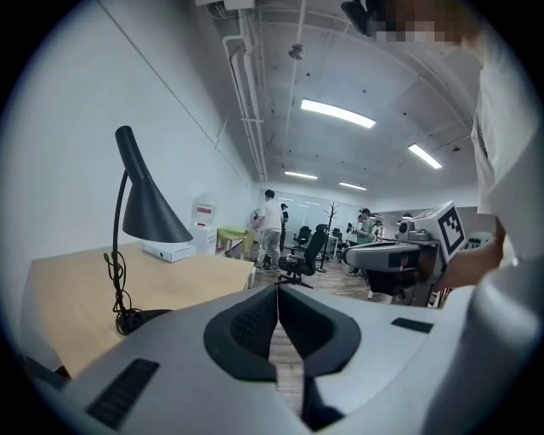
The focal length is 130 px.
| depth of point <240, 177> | 3.42 metres. |
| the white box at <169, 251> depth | 0.65 metres. |
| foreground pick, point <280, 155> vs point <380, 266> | Point <380, 266>. |
